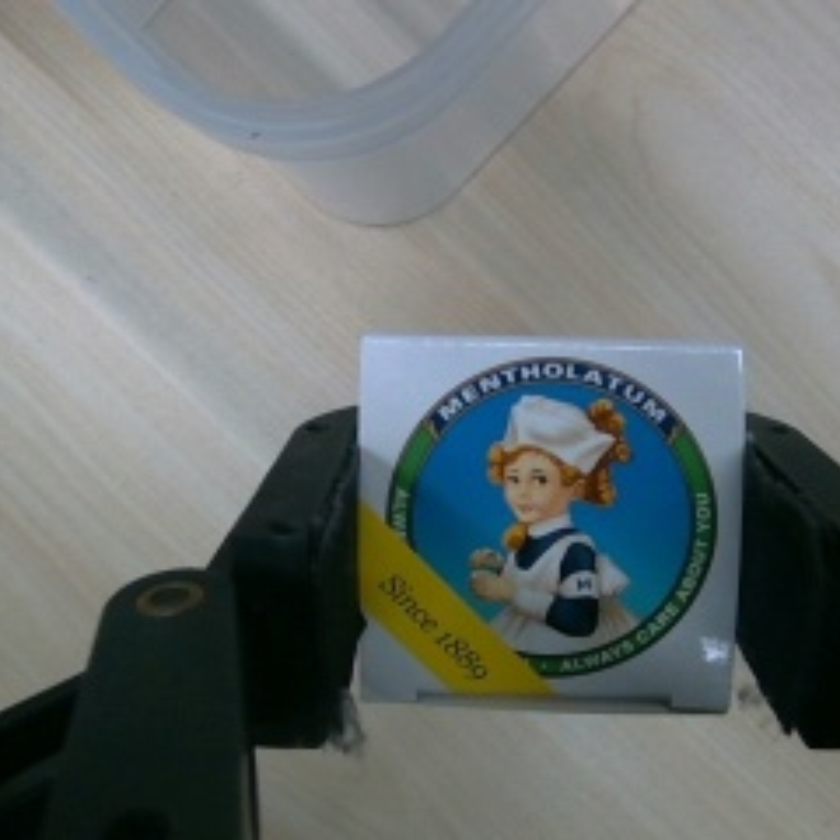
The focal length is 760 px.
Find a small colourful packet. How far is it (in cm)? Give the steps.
Location: (551, 470)
Edge pixels: (545, 702), (554, 341)
Apparent size = sqrt((554 - 545)^2 + (702 - 341)^2) = 361 px
Real size ≈ 4.2 cm
Depth = focal length * real size / apparent size = 760 * 4.2 / 361 = 8.8 cm
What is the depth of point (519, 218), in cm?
21.0
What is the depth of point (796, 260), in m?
0.210
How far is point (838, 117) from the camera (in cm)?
20.8
